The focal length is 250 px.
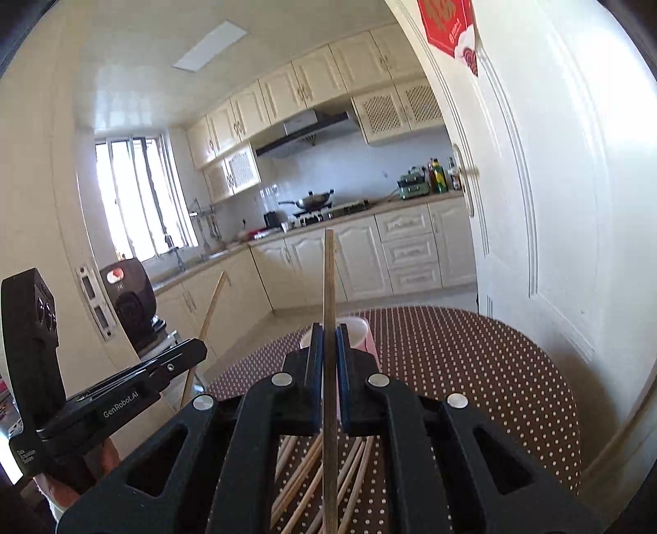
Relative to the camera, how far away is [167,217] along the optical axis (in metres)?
2.097

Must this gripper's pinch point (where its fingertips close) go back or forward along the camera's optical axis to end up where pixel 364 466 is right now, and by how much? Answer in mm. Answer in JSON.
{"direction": "forward", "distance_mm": 57}

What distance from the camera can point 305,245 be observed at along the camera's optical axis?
2030mm

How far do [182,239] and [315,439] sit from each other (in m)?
2.499

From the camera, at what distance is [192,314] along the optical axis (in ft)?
5.087

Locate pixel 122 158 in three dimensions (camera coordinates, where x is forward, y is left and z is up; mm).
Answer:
(1613, 1897, 1013)

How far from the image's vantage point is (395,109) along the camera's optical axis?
1.636 metres

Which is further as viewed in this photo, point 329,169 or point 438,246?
point 329,169

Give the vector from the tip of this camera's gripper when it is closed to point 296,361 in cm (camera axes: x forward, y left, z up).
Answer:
(-4.2, 1.2, 0.2)

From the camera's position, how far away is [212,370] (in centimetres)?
160.3

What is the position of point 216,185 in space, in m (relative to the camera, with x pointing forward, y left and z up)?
(2.432, 1.188, 0.877)

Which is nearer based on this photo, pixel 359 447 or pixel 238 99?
pixel 359 447

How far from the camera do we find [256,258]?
2.249 meters

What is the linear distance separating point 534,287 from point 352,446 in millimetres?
463

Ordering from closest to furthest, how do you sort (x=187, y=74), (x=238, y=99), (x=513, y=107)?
1. (x=513, y=107)
2. (x=187, y=74)
3. (x=238, y=99)

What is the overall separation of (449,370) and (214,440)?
0.304 metres

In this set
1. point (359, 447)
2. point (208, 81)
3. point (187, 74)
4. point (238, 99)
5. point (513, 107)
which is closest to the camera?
point (359, 447)

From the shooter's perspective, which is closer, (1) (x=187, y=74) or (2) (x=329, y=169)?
(1) (x=187, y=74)

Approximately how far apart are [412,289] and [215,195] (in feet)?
7.137

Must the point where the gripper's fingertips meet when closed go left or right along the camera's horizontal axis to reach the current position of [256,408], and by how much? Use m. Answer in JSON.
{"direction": "left", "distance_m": 0.021}

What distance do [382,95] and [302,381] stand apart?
6.958 feet

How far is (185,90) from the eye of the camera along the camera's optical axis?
1512mm

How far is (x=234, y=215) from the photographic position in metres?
2.781

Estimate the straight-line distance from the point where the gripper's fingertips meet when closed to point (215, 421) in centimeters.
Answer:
8.0

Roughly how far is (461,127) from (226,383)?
0.846 metres

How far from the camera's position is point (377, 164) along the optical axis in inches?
82.04

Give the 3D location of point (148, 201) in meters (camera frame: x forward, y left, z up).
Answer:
(1.888, 1.684, 0.628)
